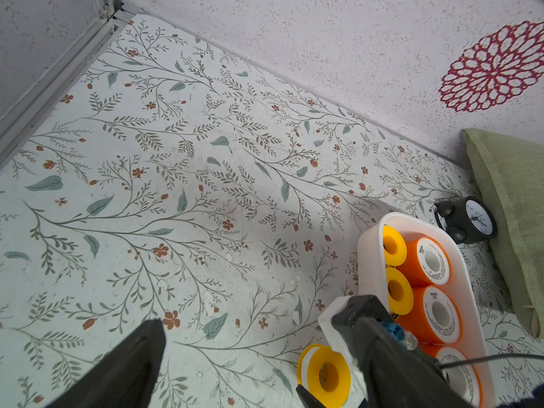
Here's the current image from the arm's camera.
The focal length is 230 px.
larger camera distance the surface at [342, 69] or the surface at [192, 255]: surface at [342, 69]
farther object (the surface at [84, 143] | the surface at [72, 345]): surface at [84, 143]
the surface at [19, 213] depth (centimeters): 23.8
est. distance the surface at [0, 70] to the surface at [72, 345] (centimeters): 34.7
